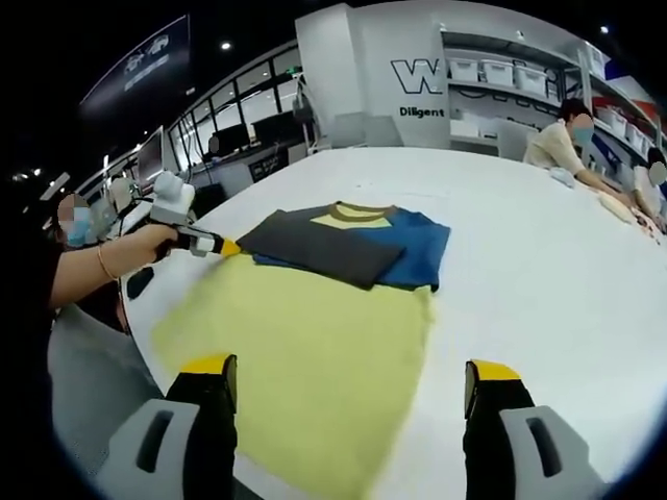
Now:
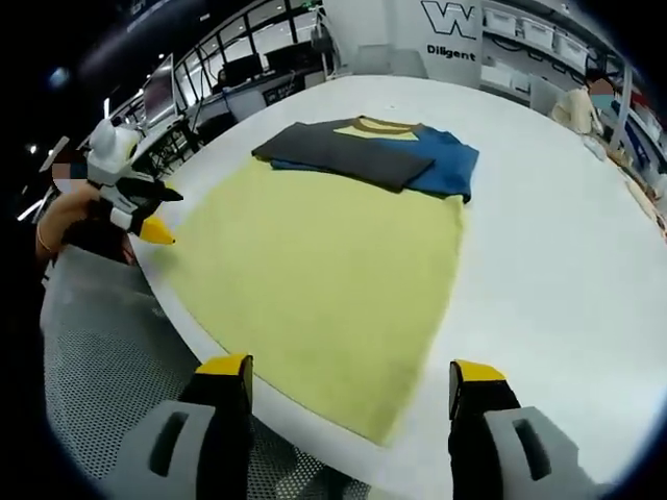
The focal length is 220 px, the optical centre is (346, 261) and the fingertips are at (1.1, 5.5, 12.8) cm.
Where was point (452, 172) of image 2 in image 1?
[422, 260]
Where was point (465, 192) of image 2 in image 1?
[433, 281]
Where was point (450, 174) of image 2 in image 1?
[419, 262]
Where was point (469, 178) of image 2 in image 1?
[438, 264]
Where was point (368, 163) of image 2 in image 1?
[341, 258]
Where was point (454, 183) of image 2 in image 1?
[423, 273]
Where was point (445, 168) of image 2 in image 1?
[415, 255]
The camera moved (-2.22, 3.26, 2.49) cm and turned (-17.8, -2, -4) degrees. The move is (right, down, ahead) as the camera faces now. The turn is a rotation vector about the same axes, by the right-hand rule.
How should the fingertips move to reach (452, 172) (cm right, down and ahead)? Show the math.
In image 1: (422, 260)
Lens distortion: too large to triangulate
Depth by eye ≈ 24.0 cm
Right of the camera ≈ 13.5 cm
Down from the camera ≈ -11.3 cm
From the fingertips = (right, down, depth) - fingertips = (13.5, -11.3, 24.0) - (1.1, 5.5, 12.8) = (12.4, -16.8, 11.2) cm
Is that point where the fingertips would close? no
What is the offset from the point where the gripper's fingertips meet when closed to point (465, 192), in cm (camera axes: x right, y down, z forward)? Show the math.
In image 1: (433, 281)
Lens distortion: too large to triangulate
Depth by eye ≈ 21.6 cm
Right of the camera ≈ 13.6 cm
Down from the camera ≈ -7.9 cm
From the fingertips = (right, down, depth) - fingertips = (13.6, -7.9, 21.6) - (1.1, 5.5, 12.8) = (12.5, -13.4, 8.8) cm
Is that point where the fingertips would close? no
